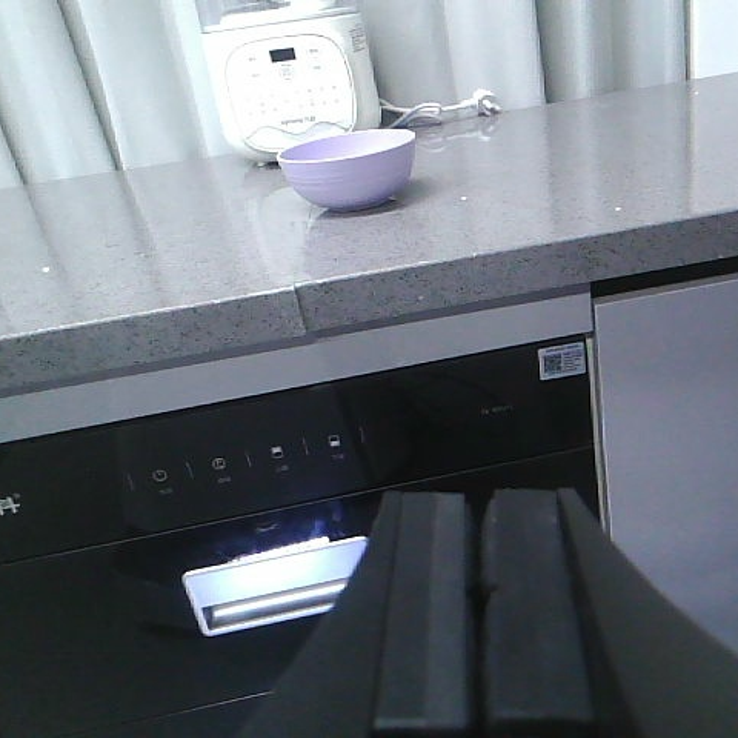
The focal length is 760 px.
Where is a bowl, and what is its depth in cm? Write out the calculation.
Pixel: (357, 169)
Opposite edges: (288, 182), (413, 161)
Size in pixels = sqrt((413 - 288)**2 + (182 - 161)**2) = 127 px
True size ~ 11.8 cm
Distance = focal length * true size / size in pixels = 760 * 11.8 / 127 = 70.6 cm
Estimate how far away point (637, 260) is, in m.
0.60
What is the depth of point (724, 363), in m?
0.66
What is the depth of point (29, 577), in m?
0.65
